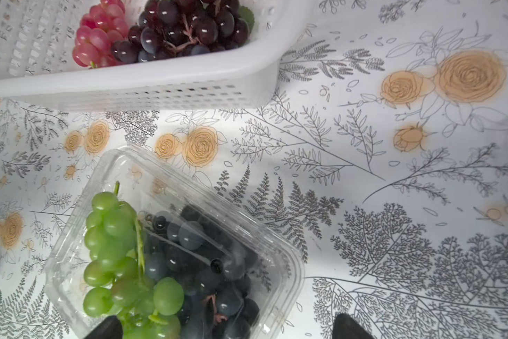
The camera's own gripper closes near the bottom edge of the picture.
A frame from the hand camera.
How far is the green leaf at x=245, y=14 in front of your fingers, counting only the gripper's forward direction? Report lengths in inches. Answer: Looks like 8.1 in.
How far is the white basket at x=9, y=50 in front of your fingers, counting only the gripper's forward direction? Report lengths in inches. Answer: Looks like 9.3 in.
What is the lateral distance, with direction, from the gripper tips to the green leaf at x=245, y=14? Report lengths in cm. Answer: 1.8 cm to the right to line up with the green leaf at x=245, y=14.
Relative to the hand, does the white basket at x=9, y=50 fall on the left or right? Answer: Pretty sure it's left.
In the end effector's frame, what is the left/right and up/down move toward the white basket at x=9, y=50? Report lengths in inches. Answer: To line the gripper up with the white basket at x=9, y=50 in its own frame, it should move 9.6 in to the left and 4.2 in up.
